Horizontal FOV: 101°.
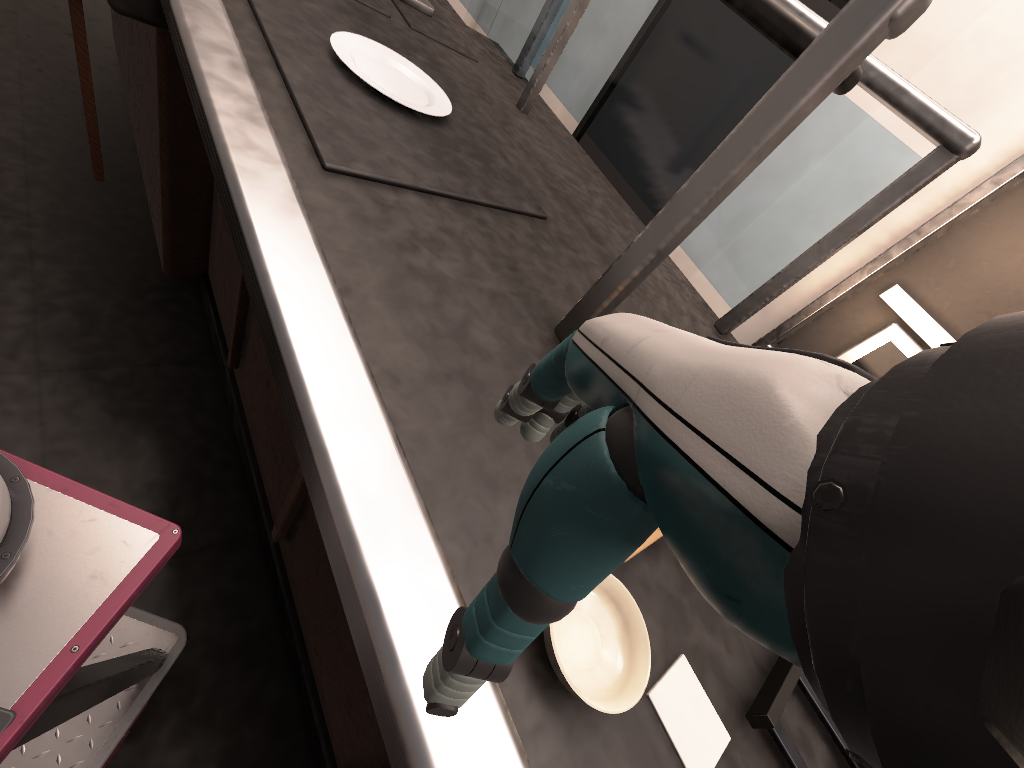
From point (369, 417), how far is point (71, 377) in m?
1.289

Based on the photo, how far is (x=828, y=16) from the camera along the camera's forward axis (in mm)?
2014

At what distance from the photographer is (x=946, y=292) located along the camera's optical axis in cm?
182.7

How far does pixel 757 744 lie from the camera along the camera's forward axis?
1.774 ft

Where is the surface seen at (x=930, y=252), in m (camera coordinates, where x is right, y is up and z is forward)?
(1.828, 0.574, 1.850)

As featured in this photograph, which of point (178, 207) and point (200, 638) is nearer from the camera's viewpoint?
point (200, 638)

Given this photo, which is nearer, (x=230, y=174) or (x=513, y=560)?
(x=513, y=560)

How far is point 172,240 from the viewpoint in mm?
1311

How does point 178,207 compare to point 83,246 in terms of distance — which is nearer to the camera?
point 178,207

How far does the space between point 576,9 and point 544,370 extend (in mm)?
1707

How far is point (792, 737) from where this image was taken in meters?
0.577

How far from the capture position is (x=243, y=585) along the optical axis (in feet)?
3.636

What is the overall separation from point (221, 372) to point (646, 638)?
1437mm

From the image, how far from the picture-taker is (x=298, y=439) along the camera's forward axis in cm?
43.1

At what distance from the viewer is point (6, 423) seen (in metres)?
1.045

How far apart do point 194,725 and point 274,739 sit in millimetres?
172

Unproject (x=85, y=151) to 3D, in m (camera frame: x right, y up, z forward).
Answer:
(-1.606, 0.876, 1.595)

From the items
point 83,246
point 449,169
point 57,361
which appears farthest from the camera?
point 83,246

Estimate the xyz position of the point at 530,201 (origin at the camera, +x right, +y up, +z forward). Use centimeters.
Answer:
(4.9, 47.9, 111.3)

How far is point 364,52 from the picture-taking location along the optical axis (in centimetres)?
107.1

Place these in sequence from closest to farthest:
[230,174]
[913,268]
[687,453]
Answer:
[687,453] → [230,174] → [913,268]

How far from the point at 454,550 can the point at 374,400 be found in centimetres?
19.0

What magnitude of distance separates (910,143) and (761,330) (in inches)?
39.52
